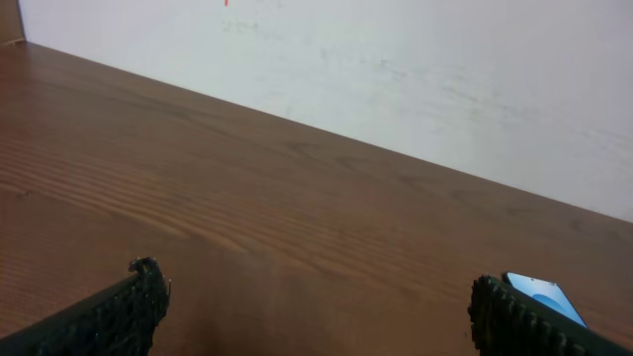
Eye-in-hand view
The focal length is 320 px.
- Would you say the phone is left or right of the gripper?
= right
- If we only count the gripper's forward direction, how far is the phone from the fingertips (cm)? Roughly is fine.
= 21
